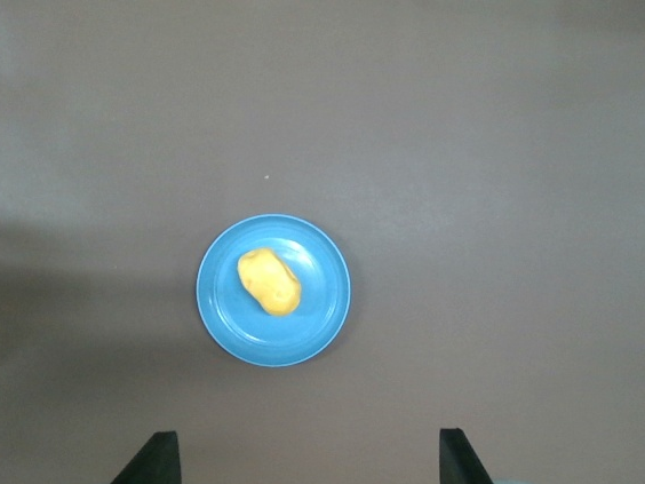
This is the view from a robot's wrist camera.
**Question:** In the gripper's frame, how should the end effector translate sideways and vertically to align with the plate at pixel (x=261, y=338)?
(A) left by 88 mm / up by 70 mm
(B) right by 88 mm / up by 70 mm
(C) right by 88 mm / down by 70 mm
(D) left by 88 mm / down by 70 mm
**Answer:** (D) left by 88 mm / down by 70 mm

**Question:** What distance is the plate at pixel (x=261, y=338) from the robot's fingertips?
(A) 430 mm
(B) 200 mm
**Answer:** (A) 430 mm

